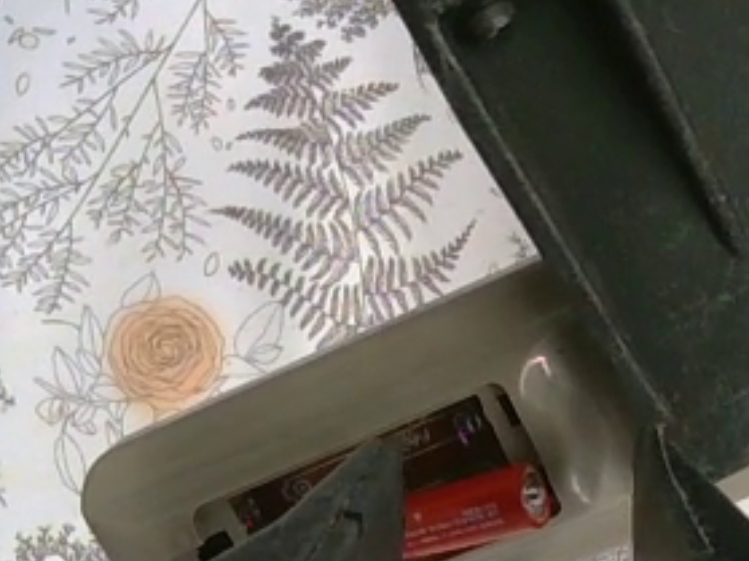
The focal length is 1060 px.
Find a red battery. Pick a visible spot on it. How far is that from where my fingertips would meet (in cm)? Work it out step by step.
Where the fingertips would meet: at (517, 461), depth ≈ 14.9 cm
Red battery: at (500, 503), depth ≈ 15.8 cm
Ahead = object depth − fingertip depth = 15.8 − 14.9 = 0.9 cm
Right of the fingertips ≈ -0.3 cm
Down from the fingertips ≈ 0.7 cm
Distance = √(ahead² + right² + down²) = √(0.9² + (-0.3)² + 0.7²) = 1.2 cm
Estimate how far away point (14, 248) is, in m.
0.357
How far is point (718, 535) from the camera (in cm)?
10.5
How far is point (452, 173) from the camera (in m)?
0.426
